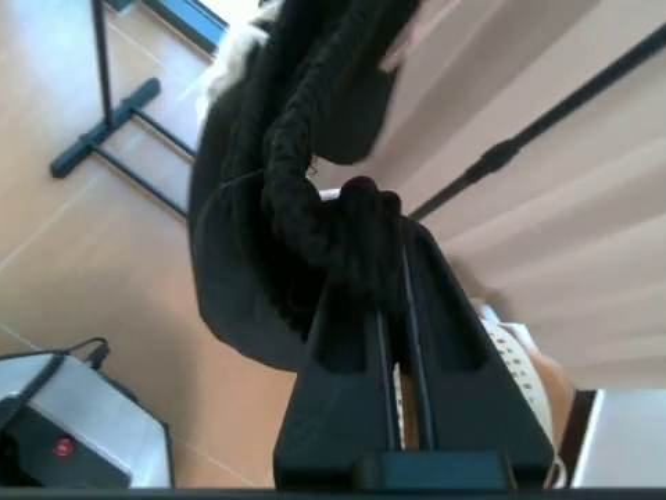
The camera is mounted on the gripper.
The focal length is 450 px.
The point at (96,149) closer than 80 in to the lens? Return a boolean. true
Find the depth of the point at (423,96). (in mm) 1025 mm
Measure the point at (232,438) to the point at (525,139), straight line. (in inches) 40.5 in
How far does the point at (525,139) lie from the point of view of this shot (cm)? 59.3 cm
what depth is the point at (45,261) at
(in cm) 117.4 cm
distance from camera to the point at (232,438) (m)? 1.203 m
